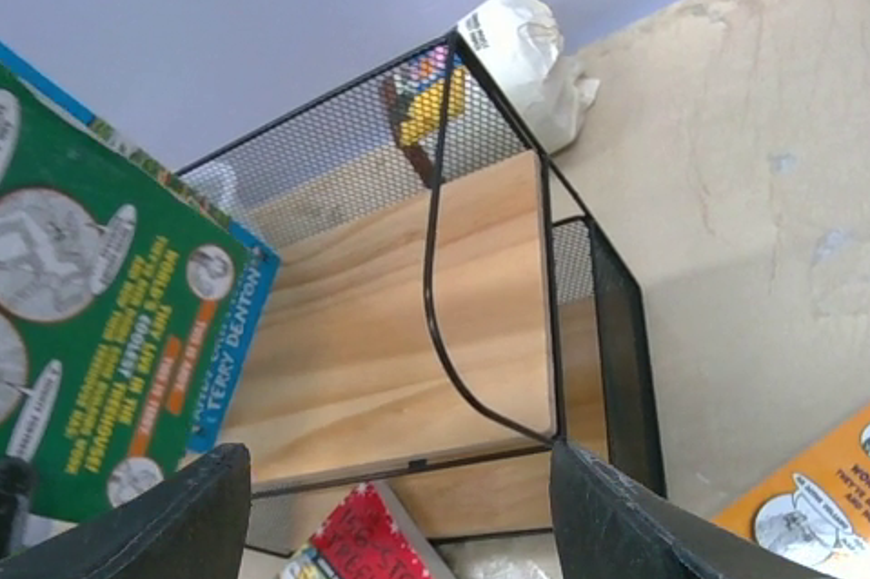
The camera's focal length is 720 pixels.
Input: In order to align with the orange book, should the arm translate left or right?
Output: right
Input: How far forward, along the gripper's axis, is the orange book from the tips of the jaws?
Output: approx. 89 mm
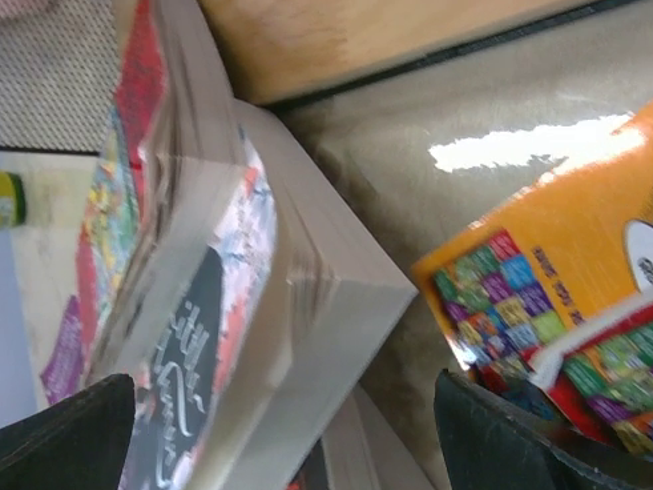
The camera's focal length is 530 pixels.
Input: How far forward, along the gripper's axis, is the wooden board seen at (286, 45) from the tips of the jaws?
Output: approx. 126 mm
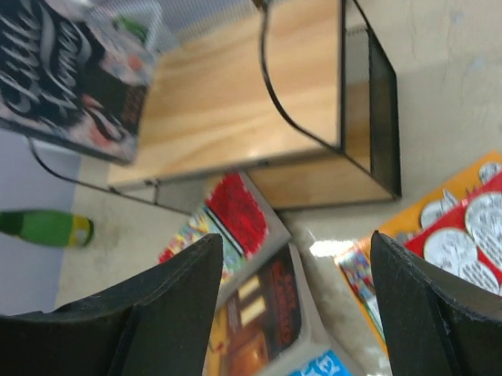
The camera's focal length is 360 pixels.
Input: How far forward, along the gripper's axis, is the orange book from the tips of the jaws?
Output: approx. 136 mm
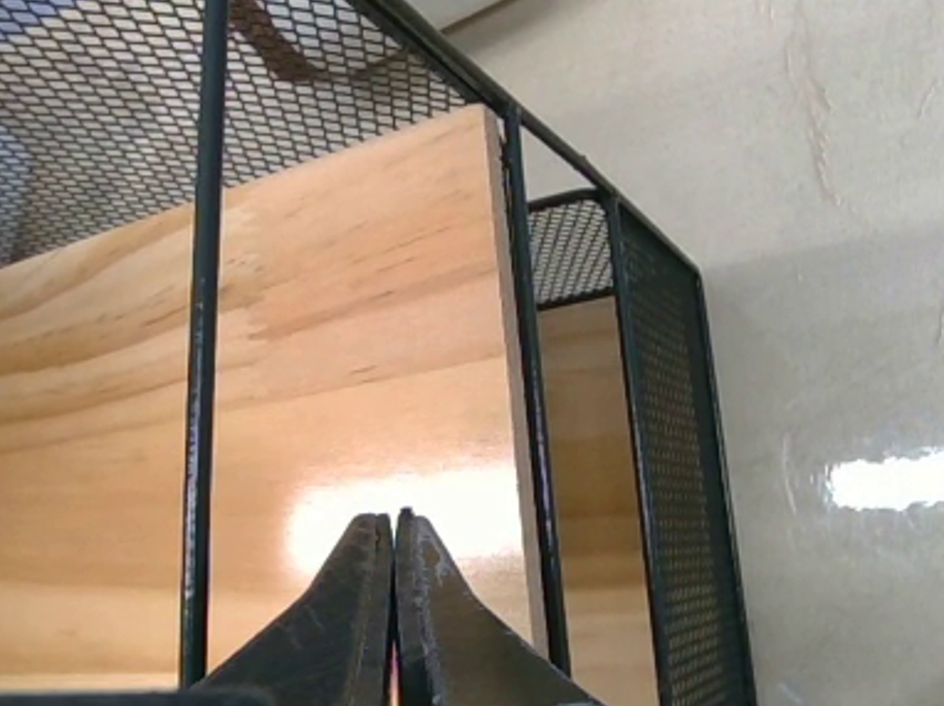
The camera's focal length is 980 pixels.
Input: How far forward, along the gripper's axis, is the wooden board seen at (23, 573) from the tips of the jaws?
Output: approx. 52 mm
